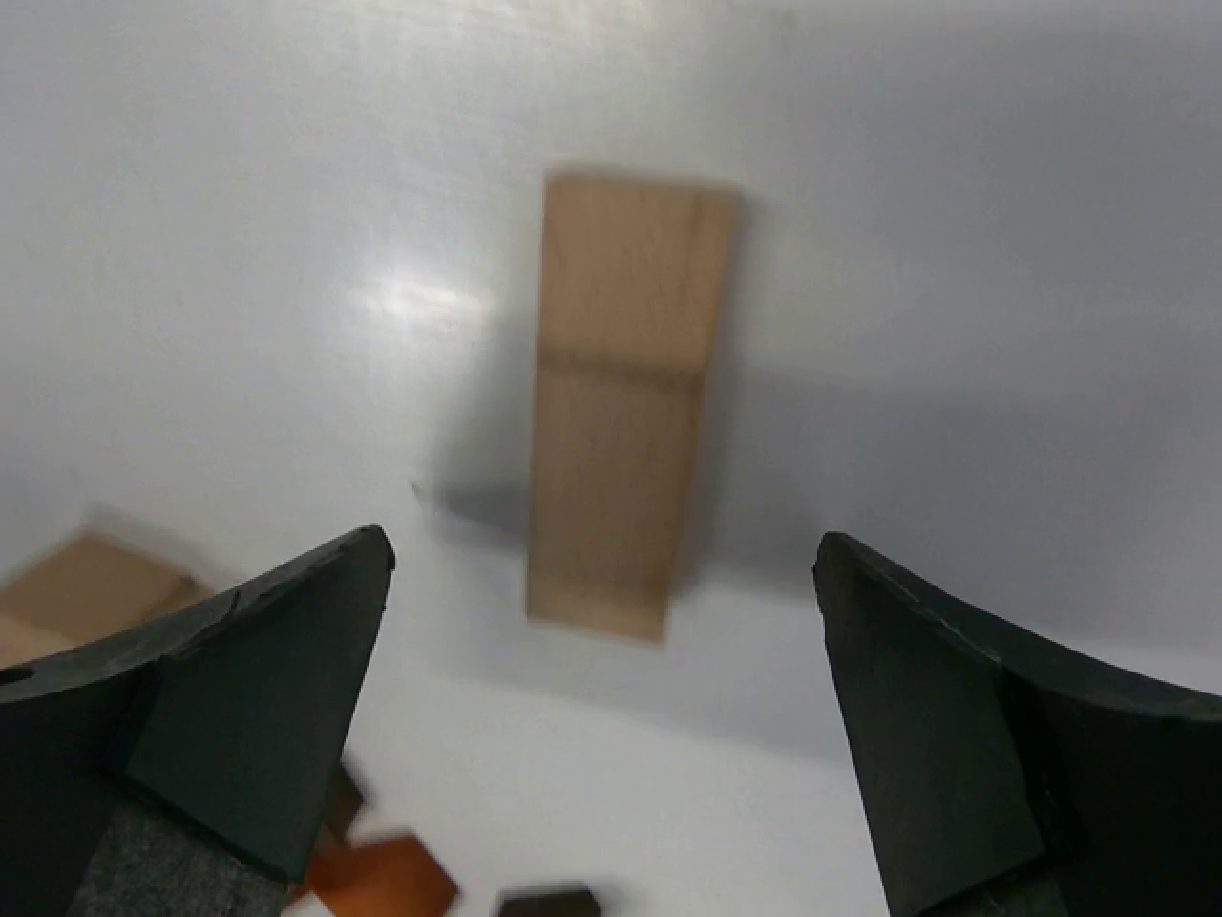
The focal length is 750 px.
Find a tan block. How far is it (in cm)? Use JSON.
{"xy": [77, 583], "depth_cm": 17.1}
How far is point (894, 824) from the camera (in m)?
0.106
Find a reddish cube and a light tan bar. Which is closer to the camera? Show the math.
Reddish cube: at (382, 879), depth ≈ 21.1 cm
Light tan bar: at (631, 402), depth ≈ 13.1 cm
Depths: 13.1 < 21.1
Closer to the camera: light tan bar
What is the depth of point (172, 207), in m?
0.144
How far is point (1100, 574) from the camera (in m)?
0.147
